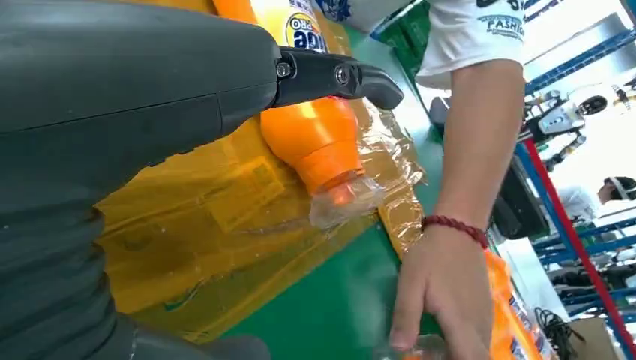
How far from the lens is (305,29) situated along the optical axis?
237 mm

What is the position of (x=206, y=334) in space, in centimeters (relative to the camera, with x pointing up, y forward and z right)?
(-8.3, 17.2, -6.3)

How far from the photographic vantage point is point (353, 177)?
0.238 m

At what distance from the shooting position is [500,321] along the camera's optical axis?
0.340 meters

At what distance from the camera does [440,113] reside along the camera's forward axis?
25.61 inches

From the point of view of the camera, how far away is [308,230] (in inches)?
10.12

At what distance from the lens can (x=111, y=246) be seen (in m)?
0.152

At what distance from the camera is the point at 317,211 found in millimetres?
235

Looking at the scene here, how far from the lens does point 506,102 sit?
320 millimetres

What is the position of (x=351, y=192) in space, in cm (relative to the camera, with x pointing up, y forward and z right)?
(-0.8, 23.3, 2.1)

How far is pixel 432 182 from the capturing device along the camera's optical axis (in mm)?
507
